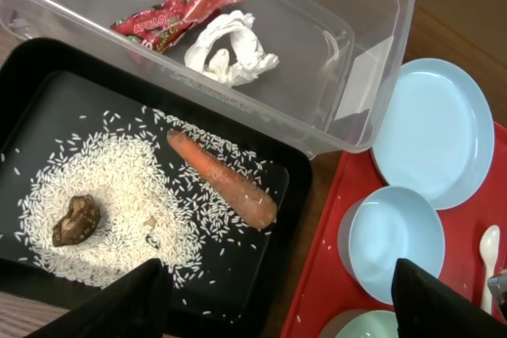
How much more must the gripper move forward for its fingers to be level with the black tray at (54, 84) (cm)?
21.4 cm
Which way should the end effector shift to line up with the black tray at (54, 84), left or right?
left
